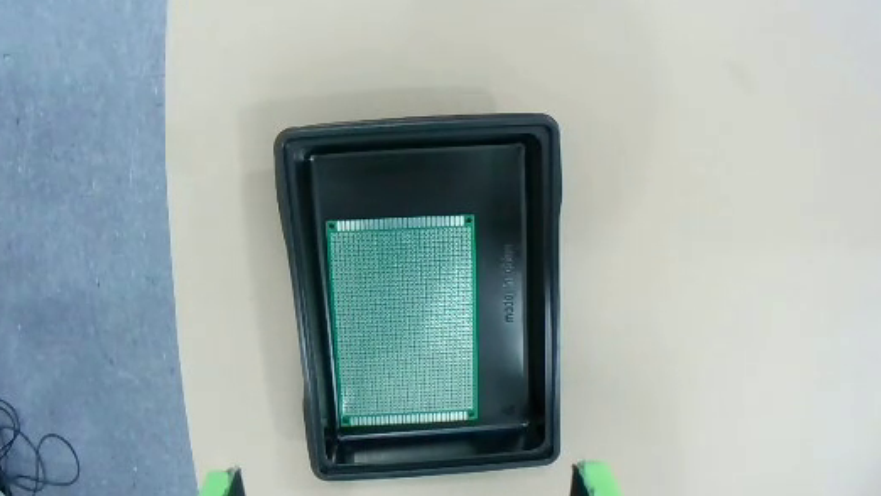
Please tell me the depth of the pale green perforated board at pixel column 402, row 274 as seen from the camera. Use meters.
Looking through the camera, the pale green perforated board at pixel column 402, row 274 is about 0.325 meters away.
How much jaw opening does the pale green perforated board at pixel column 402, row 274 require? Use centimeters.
To fit around the pale green perforated board at pixel column 402, row 274, the fingers should spread 7.7 centimeters.
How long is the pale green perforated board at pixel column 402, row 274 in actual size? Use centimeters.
The real-world length of the pale green perforated board at pixel column 402, row 274 comes to approximately 11.8 centimeters.
